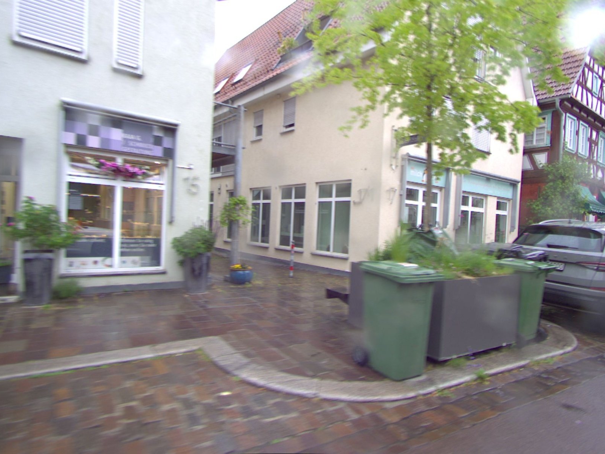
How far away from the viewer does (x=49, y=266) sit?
565 centimetres

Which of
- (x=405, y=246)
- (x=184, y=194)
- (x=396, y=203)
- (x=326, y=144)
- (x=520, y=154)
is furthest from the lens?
(x=520, y=154)

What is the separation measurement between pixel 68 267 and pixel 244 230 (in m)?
8.34

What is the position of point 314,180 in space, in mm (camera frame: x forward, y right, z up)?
(11144, 329, 1327)

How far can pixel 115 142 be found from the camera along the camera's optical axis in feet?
20.4

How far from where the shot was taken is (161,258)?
22.8 feet

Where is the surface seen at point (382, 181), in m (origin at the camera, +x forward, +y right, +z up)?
(9.37, 1.97, 1.09)

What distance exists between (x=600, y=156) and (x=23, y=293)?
22226 millimetres

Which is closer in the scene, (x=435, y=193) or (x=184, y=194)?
(x=184, y=194)

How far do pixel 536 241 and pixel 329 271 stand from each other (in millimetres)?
5219

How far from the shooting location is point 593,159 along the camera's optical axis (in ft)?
56.5

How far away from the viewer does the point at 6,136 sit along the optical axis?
5448 mm

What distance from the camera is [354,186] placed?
984 cm

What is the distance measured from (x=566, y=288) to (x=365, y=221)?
455cm

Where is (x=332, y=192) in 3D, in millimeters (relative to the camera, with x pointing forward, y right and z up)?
(10622, 832, 931)

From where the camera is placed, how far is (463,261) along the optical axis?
4429 mm

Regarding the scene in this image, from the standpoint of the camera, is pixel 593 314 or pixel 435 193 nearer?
pixel 593 314

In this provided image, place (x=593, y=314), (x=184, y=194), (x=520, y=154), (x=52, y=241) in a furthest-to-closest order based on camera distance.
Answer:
1. (x=520, y=154)
2. (x=184, y=194)
3. (x=593, y=314)
4. (x=52, y=241)

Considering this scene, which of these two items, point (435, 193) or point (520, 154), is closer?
point (435, 193)

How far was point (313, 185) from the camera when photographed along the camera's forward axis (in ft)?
36.6

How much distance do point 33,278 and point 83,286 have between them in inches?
35.5

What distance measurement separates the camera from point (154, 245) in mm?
6935

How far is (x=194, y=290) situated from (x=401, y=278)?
452 cm
